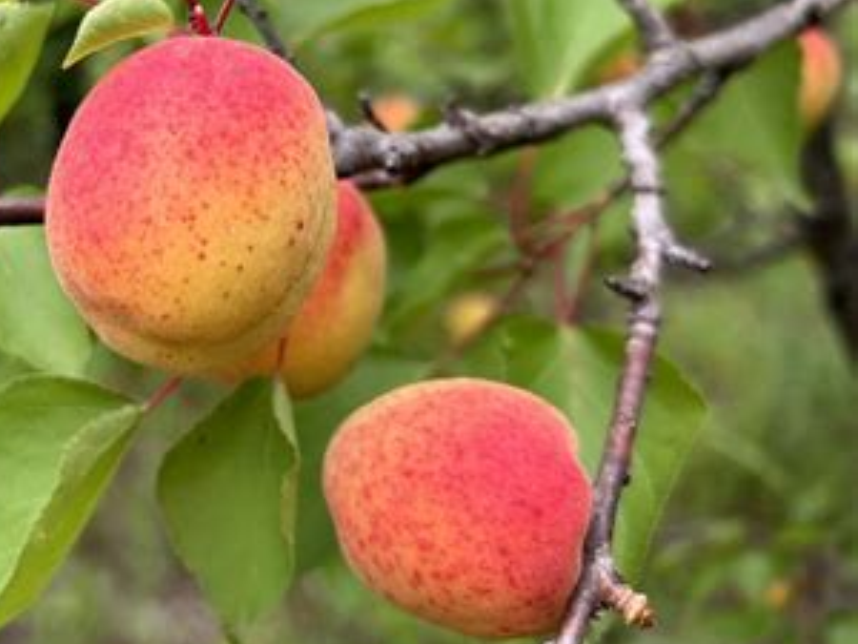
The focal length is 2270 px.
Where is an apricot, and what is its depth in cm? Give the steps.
Location: (193, 204)
Opposite edges: (158, 364), (227, 41)
Size in pixels = sqrt((227 - 158)**2 + (364 - 41)**2) = 330 px
True size ~ 4.5 cm
Depth = focal length * true size / size in pixels = 2270 * 4.5 / 330 = 31.0 cm
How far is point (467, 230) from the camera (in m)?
0.46
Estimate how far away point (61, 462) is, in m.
0.34
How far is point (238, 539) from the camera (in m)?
0.37
